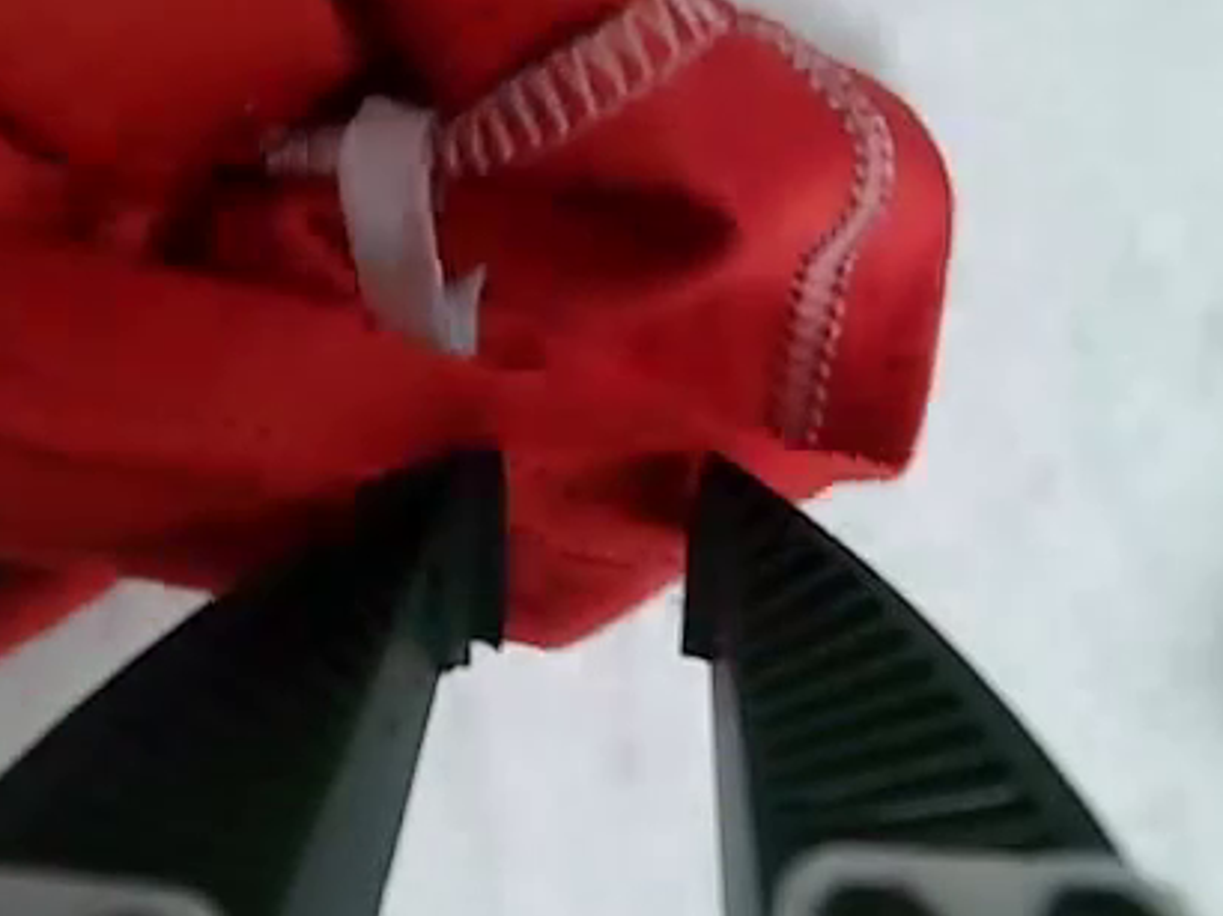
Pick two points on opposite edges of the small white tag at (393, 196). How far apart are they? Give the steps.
Real span ~ 2.4 cm
Opposite edges: (364, 105), (443, 349)
Apparent span = sqrt((443 - 364)**2 + (349 - 105)**2) = 256 px
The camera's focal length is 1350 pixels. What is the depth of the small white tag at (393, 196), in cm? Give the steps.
Distance from the camera = focal length * real span / apparent span = 1350 * 2.4 / 256 = 12.7 cm
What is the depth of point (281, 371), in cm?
12.3
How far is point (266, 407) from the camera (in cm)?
12.3
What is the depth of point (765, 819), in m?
0.085
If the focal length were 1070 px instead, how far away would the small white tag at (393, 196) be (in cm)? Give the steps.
Distance from the camera = focal length * real span / apparent span = 1070 * 2.4 / 256 = 10.0 cm
